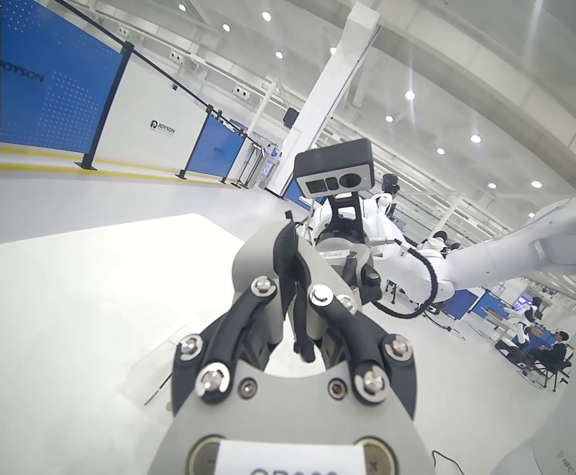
How far is the white wall panel located at x=163, y=128 away from the surface at x=132, y=85 in m?
Roughly 0.63 m in a straight line.
Work out how far the surface at x=94, y=369 is from the surface at x=62, y=255. Report lengths in m.
Roughly 0.23 m.
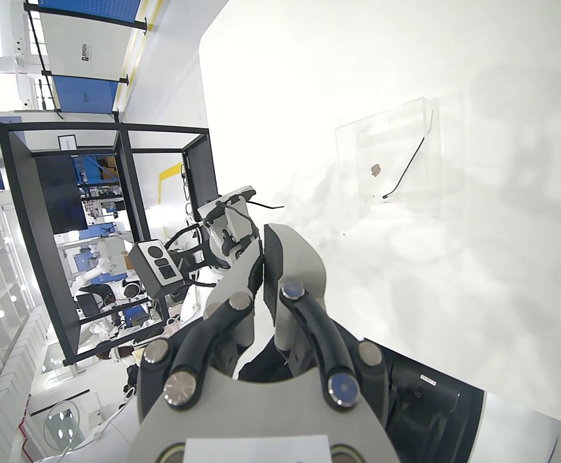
How far is the surface at x=348, y=12 away from the surface at x=455, y=156 in m?
Roughly 0.22 m in a straight line.
Work out how far the surface at x=456, y=199 is from the surface at x=397, y=415. Report lengths in m.
Roughly 0.59 m.
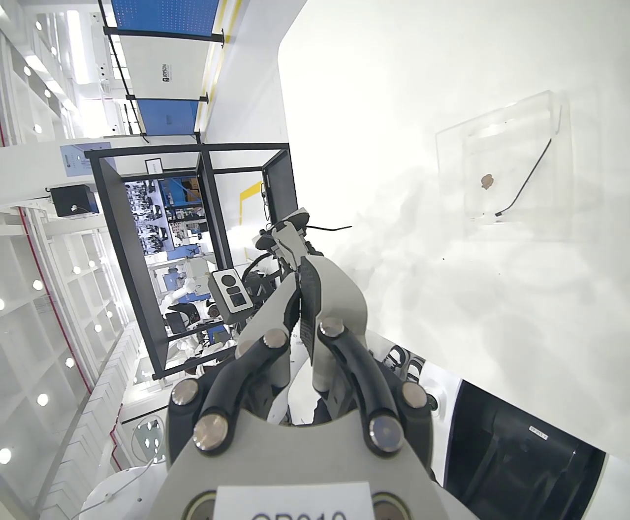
How far is the surface at x=479, y=369 away from the small brown fleck located at x=487, y=181 in m?
Roughly 0.22 m in a straight line.
Work out how far the surface at x=115, y=121 is from the surface at x=392, y=100. Report lengths in m.
Roughly 5.20 m.
